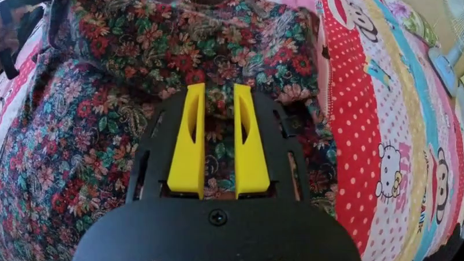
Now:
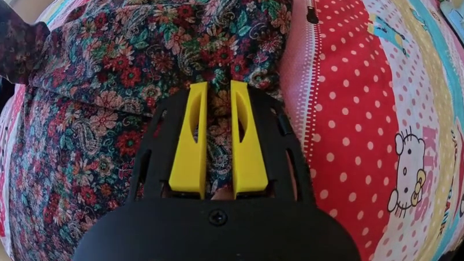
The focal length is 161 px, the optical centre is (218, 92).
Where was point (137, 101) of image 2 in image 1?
hidden
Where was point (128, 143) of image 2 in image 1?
hidden
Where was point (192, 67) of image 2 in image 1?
[239, 76]
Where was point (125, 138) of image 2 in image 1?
hidden
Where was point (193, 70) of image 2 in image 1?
[239, 79]
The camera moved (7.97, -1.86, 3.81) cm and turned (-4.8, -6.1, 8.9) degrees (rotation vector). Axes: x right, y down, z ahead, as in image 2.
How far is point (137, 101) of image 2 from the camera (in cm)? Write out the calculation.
In image 1: hidden, so can't triangulate
Depth ~ 15.9 cm
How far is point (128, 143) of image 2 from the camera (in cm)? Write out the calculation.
In image 1: hidden, so can't triangulate
Depth ~ 14.5 cm
